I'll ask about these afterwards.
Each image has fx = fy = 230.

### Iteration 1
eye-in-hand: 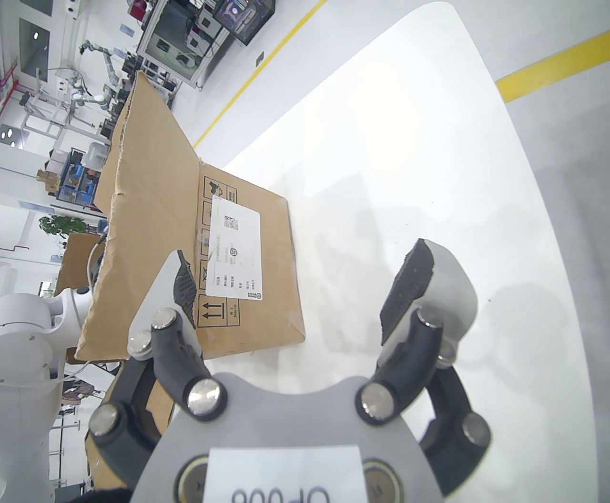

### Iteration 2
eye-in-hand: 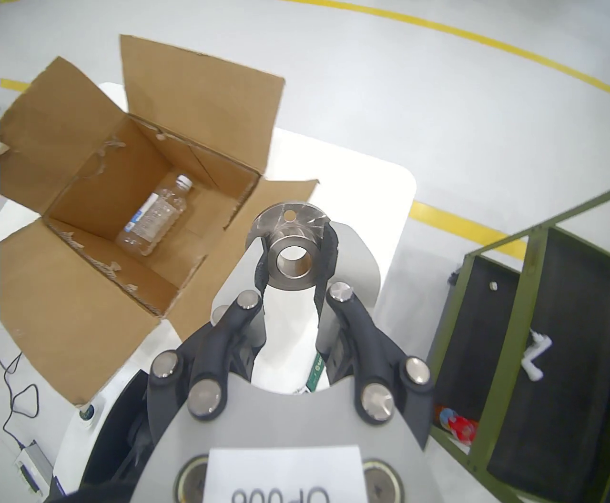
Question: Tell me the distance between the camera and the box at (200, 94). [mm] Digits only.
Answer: 307

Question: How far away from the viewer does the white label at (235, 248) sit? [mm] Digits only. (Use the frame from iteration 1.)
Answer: 293

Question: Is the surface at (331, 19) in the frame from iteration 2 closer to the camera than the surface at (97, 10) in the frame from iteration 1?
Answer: yes

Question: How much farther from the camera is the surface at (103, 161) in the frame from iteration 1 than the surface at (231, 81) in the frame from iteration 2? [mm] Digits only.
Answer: 4425

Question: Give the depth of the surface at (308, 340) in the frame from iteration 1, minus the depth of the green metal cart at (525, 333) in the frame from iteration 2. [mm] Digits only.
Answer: -184

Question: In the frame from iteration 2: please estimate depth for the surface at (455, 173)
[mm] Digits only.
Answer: 1137

